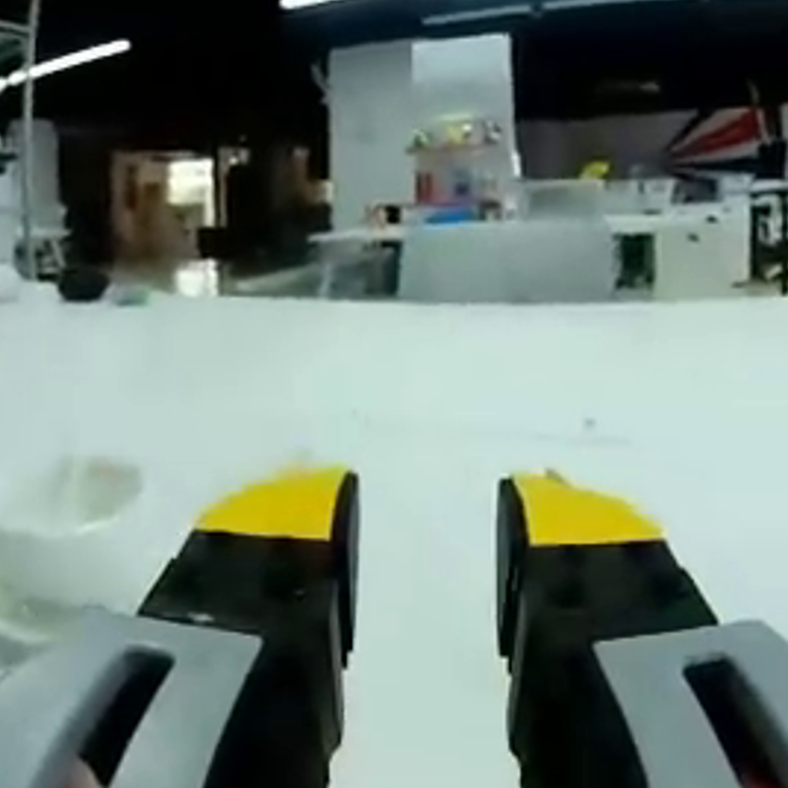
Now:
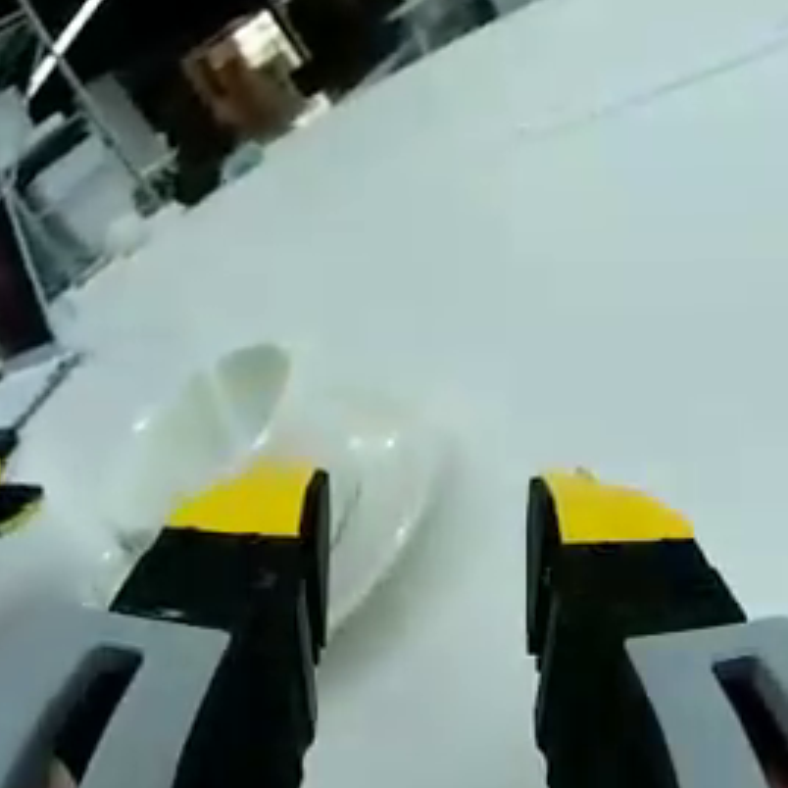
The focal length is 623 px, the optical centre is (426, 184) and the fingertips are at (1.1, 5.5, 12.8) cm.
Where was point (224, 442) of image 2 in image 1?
[59, 516]
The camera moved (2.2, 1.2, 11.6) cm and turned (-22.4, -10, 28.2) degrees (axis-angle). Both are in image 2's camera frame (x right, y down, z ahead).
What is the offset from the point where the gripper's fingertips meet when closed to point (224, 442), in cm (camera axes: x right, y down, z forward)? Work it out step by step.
In image 1: (59, 516)
Lens distortion: too large to triangulate
Estimated depth ≈ 23.4 cm
Right of the camera ≈ -8.4 cm
Down from the camera ≈ 10.8 cm
From the fingertips = (right, down, depth) − fingertips = (-8.4, 10.8, 23.4) − (1.1, 5.5, 12.8) = (-9.5, 5.3, 10.6) cm
Between the fingers? no
